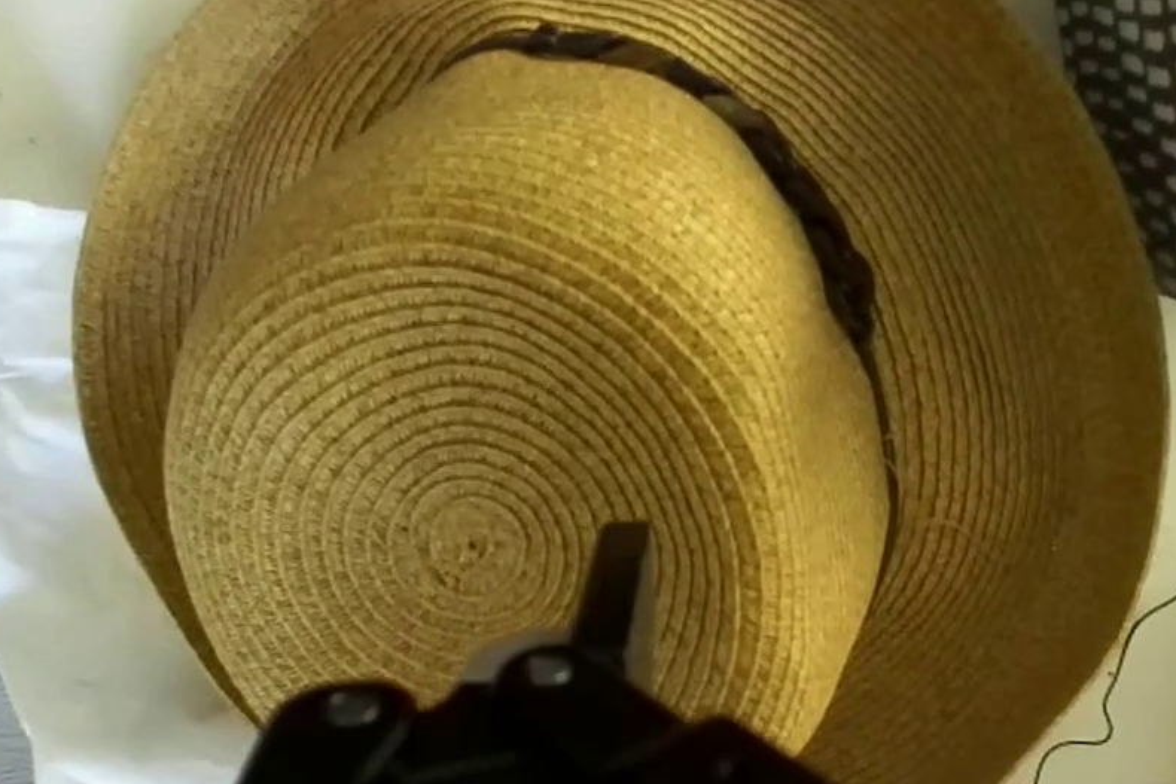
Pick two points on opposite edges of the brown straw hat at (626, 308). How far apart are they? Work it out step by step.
Real size ~ 29.9 cm
Opposite edges: (87, 229), (1163, 387)
Size in the image = sqrt((1163 - 87)**2 + (387 - 229)**2) = 1088 px
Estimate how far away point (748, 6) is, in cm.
29.7
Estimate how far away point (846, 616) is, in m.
0.26
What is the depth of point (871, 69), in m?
0.30
